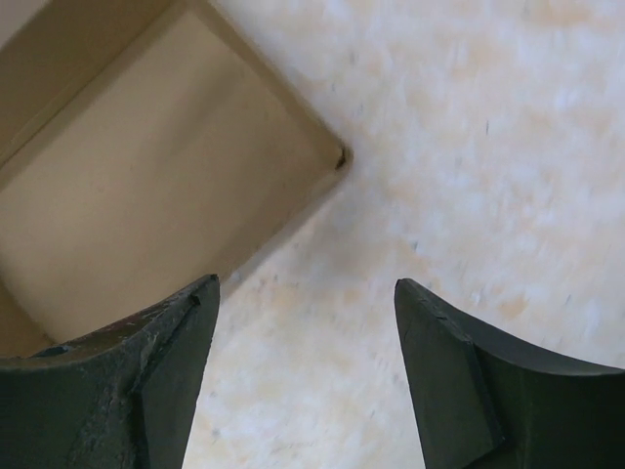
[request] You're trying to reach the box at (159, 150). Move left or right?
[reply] left
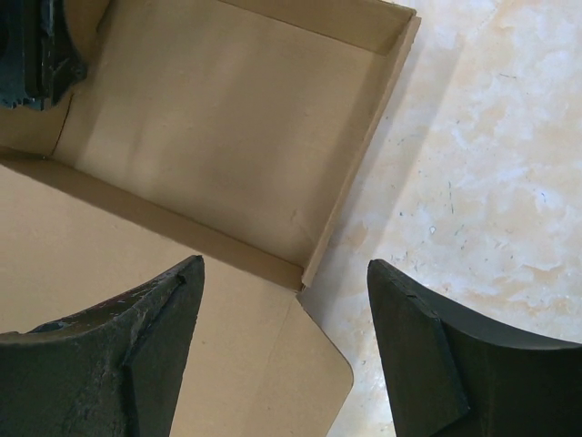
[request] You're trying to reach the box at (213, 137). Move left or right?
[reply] left
